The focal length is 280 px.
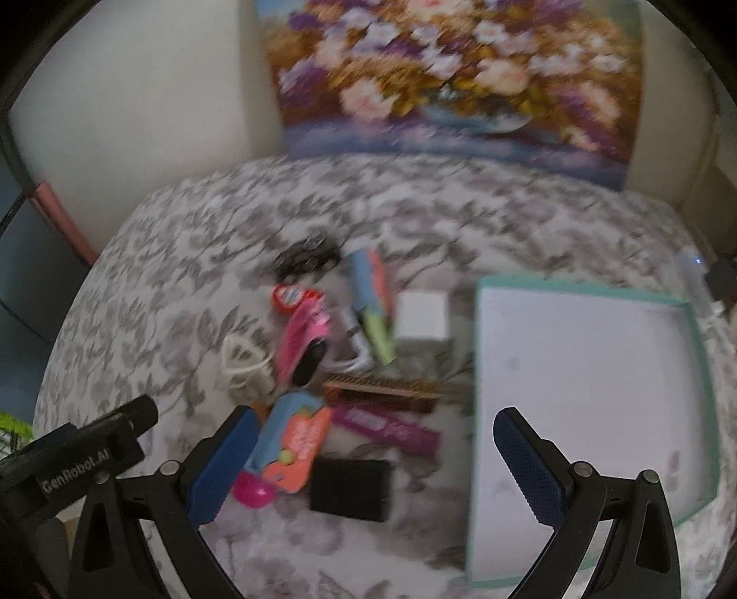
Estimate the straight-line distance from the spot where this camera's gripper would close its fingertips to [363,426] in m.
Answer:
0.072

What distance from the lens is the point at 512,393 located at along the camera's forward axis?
7.63 inches

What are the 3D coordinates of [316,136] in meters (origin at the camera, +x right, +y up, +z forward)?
(-0.094, 0.310, 0.386)

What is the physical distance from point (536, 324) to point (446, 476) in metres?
0.147

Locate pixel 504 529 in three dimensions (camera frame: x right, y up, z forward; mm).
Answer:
(92, -143, 145)

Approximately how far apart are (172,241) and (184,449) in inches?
13.62

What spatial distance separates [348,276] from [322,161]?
0.881 feet

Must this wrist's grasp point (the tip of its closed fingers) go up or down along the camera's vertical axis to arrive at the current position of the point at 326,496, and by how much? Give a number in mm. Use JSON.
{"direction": "down", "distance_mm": 73}

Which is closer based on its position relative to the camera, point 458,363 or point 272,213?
point 458,363

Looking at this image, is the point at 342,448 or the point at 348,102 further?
the point at 348,102

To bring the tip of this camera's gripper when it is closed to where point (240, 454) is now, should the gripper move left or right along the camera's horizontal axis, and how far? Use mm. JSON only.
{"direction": "left", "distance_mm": 49}

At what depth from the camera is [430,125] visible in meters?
0.340

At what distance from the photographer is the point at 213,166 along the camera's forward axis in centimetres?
50.9

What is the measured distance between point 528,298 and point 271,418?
22.9cm

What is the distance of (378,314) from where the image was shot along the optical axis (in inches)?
8.39

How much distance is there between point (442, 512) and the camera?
0.529ft

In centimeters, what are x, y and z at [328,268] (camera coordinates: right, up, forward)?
(-4.6, 5.6, 27.9)

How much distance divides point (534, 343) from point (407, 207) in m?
0.209

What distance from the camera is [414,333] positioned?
20.5 cm

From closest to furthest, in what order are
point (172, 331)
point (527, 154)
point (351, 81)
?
point (172, 331)
point (351, 81)
point (527, 154)

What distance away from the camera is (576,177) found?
0.324 m

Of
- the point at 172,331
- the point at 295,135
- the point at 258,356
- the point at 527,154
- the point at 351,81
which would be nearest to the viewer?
the point at 258,356

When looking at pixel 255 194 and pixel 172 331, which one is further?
pixel 255 194

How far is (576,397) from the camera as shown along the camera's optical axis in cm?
18.1

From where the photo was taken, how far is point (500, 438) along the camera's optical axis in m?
0.096

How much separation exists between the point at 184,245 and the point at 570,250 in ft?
1.723

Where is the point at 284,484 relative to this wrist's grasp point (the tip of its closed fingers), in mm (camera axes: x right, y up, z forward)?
(-55, -62, 18)
